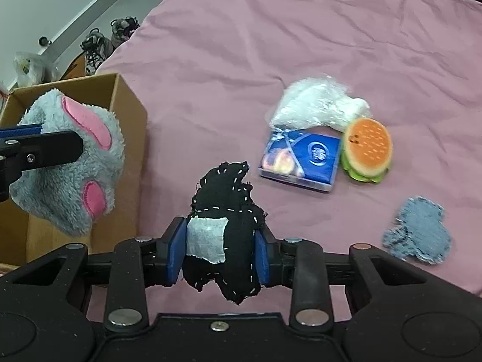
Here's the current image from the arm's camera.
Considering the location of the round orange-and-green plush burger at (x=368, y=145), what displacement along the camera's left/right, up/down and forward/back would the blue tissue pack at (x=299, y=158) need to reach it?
2.5 inches right, then 0.5 inches up, then 0.9 inches back
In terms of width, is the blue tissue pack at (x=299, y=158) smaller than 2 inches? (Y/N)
N
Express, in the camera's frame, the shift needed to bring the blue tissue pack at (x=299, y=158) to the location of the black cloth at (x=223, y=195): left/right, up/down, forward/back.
2.9 inches left, then 0.4 inches down, then 6.2 inches back
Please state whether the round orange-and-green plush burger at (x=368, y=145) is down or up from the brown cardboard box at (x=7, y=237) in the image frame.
up
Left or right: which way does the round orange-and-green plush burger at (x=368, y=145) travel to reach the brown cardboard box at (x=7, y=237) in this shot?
left
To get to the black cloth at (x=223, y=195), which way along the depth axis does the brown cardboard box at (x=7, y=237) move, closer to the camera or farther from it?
closer
